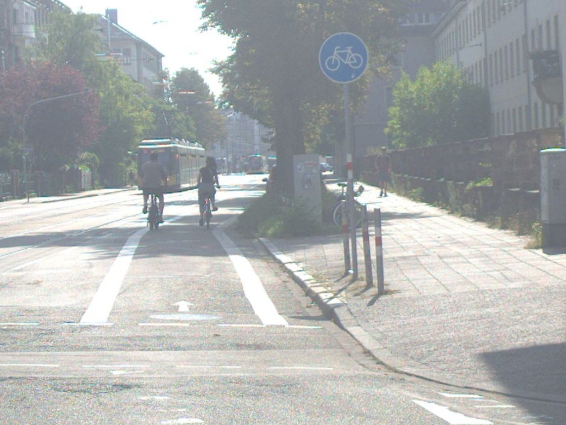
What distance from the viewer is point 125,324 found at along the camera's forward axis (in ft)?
62.9

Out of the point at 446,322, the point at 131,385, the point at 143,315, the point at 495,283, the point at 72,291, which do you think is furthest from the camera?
the point at 72,291

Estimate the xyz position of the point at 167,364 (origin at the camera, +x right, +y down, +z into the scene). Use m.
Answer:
(-0.86, 1.13, 15.47)

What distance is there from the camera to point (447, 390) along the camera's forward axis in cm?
1381

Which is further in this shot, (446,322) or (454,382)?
(446,322)

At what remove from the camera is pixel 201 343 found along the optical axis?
1745cm

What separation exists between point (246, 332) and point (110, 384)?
173 inches

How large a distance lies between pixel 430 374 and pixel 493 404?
186cm

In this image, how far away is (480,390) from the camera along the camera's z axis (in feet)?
45.6

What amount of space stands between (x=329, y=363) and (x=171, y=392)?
8.06 feet

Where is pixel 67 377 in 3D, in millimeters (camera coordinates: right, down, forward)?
(-1531, 1164, 14654)

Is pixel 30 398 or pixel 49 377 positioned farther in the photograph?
pixel 49 377

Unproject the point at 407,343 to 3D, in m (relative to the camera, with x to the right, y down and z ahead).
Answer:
(1.04, 1.09, 17.43)

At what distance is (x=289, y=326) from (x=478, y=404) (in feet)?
21.2

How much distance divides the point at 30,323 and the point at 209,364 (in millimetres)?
4205

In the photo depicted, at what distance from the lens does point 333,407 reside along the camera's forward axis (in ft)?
41.8

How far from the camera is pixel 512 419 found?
1206cm

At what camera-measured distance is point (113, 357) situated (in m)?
16.0

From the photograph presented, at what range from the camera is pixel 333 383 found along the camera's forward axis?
47.0 feet

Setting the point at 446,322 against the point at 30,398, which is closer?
the point at 30,398

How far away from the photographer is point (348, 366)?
15.6 m

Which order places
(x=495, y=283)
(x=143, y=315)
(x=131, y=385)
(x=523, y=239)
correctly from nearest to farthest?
(x=131, y=385), (x=143, y=315), (x=495, y=283), (x=523, y=239)

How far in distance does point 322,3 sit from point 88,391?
32501 mm
